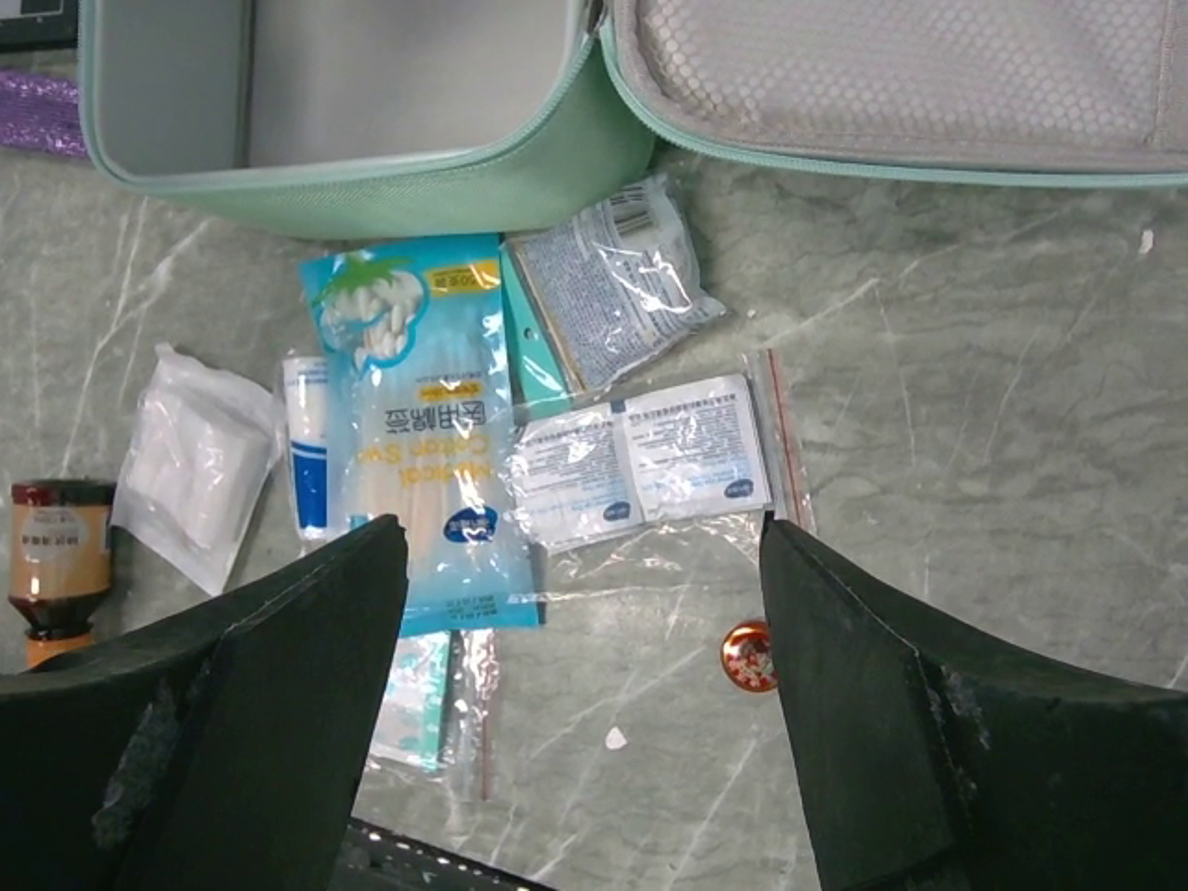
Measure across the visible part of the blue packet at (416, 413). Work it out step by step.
True span ~ 17.3 cm
Edges: (398, 243), (441, 630)
Span in pixels = sqrt((441 - 398)**2 + (630 - 243)**2) = 389 px
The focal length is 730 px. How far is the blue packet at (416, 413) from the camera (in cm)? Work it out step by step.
Depth = focal length * true span / span in pixels = 730 * 17.3 / 389 = 32.5 cm
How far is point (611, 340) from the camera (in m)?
0.285
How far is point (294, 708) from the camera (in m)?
0.095
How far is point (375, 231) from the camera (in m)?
0.321
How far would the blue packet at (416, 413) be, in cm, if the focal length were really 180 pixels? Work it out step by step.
Depth = focal length * true span / span in pixels = 180 * 17.3 / 389 = 8.0 cm
